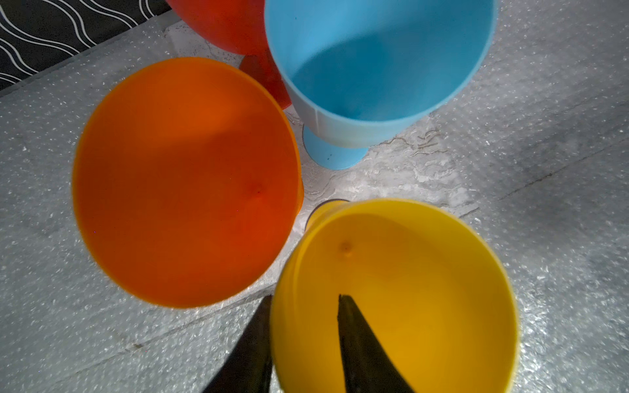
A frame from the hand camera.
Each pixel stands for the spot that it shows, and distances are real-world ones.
Measured point to point, pixel (x=519, y=262) and pixel (x=542, y=374) are 10.7 cm apart.
In this image, the depth of pixel (x=542, y=374) is roughly 22.4 cm.
In this image, the depth of pixel (x=519, y=262) is roughly 23.0 cm.
